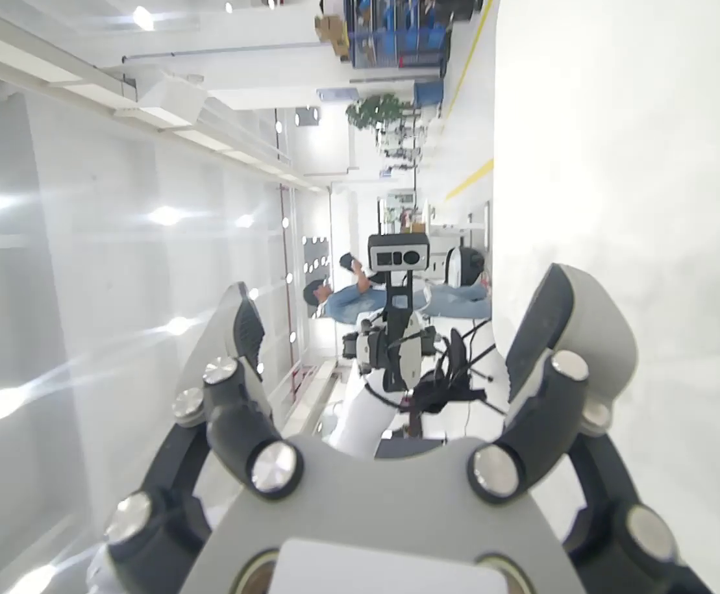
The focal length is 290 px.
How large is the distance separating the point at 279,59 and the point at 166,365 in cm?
482.1

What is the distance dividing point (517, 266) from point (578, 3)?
0.276 meters

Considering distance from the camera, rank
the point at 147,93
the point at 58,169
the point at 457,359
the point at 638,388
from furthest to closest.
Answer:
the point at 147,93, the point at 58,169, the point at 457,359, the point at 638,388

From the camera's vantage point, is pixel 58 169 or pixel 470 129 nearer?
pixel 470 129

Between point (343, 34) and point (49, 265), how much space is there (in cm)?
449.0

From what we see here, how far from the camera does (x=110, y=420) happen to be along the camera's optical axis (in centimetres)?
395.7

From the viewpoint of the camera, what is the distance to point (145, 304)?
13.811 ft

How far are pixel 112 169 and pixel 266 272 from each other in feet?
9.365

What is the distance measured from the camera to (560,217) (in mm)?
262

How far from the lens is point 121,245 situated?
12.992 feet

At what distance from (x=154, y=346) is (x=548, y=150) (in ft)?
16.689

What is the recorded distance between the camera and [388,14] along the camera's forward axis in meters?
3.305

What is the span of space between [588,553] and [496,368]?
2942mm

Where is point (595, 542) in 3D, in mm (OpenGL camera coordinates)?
(48, -49, -60)

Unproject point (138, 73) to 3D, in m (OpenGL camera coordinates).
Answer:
(-2.968, 3.051, -3.899)

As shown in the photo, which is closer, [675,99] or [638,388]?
[675,99]

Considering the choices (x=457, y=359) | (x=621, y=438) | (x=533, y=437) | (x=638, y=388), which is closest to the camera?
(x=533, y=437)

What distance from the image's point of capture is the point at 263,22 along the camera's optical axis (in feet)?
13.173

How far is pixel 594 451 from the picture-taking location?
70 mm

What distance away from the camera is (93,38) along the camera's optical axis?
3.644 m

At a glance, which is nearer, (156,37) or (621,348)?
(621,348)

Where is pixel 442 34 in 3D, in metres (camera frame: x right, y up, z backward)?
(1.099, 3.502, -3.364)

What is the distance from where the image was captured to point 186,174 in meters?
4.677
